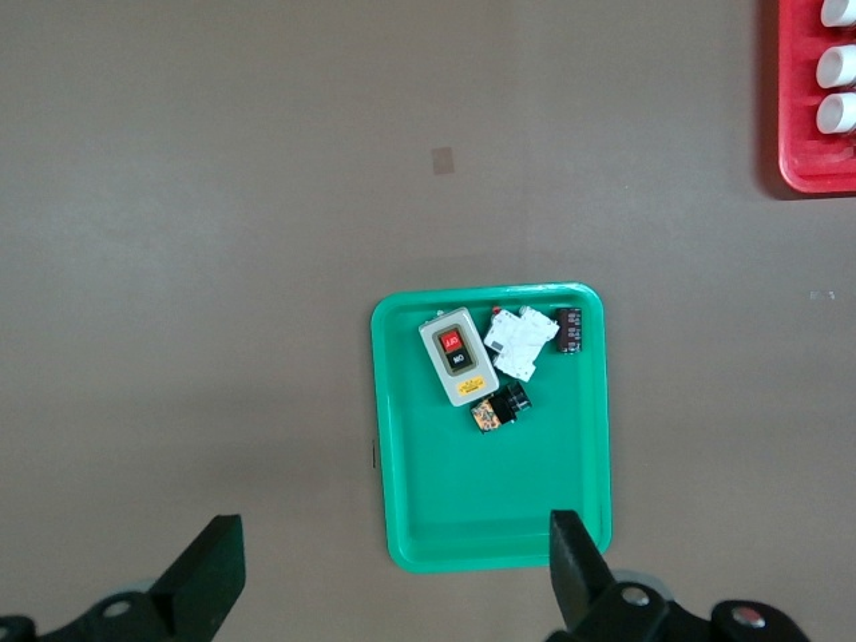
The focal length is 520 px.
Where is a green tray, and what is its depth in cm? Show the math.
Pixel: (471, 495)
Endpoints: (485, 288), (504, 567)
Span in pixels = √((504 − 485)² + (567 − 288)²) = 280 px
Real span ≈ 32.9 cm
Distance = focal length × real span / span in pixels = 520 × 32.9 / 280 = 61.1 cm
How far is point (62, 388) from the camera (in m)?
0.621
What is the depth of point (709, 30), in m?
0.582
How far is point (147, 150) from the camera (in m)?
0.595
